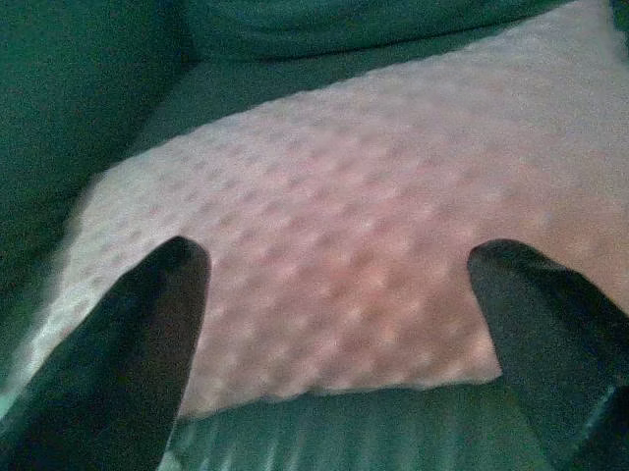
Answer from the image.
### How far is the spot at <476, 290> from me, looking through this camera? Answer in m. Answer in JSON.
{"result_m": 0.103}

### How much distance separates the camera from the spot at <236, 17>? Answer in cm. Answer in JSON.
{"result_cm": 46.2}

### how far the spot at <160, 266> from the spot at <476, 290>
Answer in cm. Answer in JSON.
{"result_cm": 7.6}

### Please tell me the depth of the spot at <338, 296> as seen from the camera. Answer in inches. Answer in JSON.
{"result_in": 5.7}

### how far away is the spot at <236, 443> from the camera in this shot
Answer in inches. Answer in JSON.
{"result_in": 8.9}

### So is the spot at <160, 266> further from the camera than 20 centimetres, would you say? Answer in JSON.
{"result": false}

